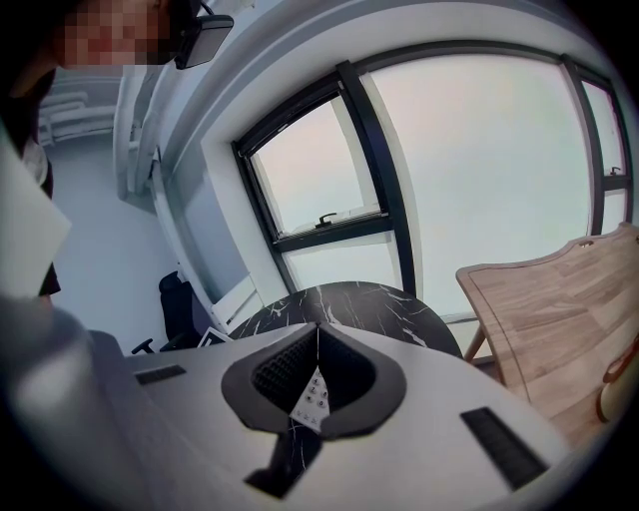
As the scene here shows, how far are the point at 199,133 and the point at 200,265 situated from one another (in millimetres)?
1259

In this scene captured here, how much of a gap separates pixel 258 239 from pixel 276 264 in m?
0.257

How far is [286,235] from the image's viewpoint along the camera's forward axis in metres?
1.148

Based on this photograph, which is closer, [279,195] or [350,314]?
[350,314]

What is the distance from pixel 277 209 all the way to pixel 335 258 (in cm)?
58.4

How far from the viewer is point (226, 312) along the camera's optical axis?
2.087 feet

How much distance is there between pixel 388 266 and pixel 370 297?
477 millimetres

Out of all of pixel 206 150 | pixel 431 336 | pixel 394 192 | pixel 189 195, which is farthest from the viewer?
pixel 189 195

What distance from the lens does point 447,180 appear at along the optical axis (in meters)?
0.595

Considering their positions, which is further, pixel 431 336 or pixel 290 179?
pixel 290 179

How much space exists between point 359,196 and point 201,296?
5.053 ft

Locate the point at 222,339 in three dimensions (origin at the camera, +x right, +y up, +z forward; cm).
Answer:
(-13.7, -12.2, 17.2)

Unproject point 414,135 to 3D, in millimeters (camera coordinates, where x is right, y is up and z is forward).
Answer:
(483, 600, 578)

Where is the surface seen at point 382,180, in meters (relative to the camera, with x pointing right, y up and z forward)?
(0.303, 0.351, 0.657)

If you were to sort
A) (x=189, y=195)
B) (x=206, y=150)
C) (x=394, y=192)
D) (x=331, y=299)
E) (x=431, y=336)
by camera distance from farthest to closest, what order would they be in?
(x=189, y=195)
(x=206, y=150)
(x=394, y=192)
(x=331, y=299)
(x=431, y=336)

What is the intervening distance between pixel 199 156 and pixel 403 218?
133.2cm

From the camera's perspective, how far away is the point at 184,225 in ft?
3.991

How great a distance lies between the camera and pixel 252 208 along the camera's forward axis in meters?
1.063

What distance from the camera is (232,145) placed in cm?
91.3

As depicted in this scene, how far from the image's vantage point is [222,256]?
41.32 inches

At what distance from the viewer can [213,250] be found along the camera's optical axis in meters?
1.083

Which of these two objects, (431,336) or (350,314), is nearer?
(431,336)

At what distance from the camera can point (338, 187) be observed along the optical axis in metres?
0.864
